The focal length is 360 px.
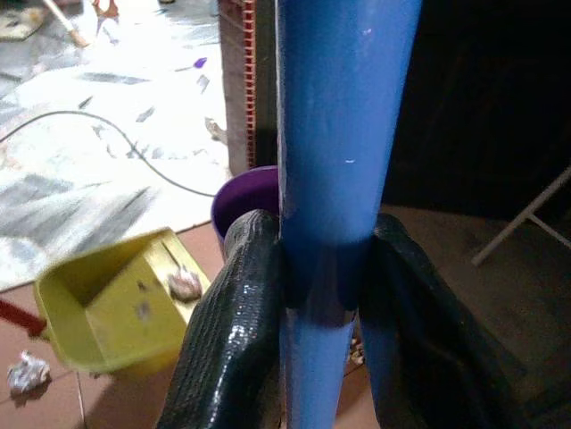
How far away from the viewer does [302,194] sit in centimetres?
7.0

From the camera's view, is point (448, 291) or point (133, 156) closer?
point (448, 291)

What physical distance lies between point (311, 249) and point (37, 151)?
1.538 m

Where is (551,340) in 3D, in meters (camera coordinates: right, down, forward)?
(0.647, 0.319, 0.884)

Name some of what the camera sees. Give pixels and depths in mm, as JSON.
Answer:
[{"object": "crumpled scrap", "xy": [185, 281], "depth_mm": 675}, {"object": "blue broom pole", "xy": [335, 134], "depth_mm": 63}]

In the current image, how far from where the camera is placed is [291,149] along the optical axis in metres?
0.067

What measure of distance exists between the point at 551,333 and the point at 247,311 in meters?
1.104

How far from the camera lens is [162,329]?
647 mm

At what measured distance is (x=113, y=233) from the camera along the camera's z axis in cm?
105.8

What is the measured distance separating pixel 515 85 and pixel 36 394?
1.293m

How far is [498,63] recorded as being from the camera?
33.56 inches

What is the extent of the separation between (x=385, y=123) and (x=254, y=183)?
76.9cm

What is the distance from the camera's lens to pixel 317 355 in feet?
0.331

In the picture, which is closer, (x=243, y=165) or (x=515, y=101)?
(x=515, y=101)

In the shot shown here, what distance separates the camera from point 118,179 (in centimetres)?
122.0

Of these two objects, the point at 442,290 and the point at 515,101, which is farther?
the point at 515,101

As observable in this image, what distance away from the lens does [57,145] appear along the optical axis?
133.7 cm

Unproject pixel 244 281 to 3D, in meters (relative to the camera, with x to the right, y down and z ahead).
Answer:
(-0.008, 0.013, 0.065)
